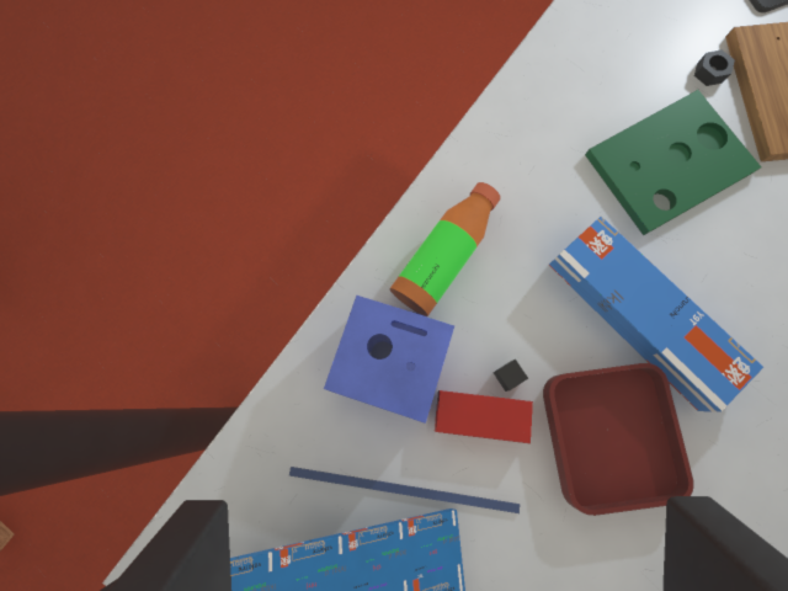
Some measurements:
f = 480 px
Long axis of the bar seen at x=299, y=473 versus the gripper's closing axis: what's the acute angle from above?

9 degrees

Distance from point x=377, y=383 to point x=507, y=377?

13 cm

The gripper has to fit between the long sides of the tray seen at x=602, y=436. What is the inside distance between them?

10 cm

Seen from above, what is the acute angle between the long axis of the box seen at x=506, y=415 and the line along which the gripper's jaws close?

7 degrees

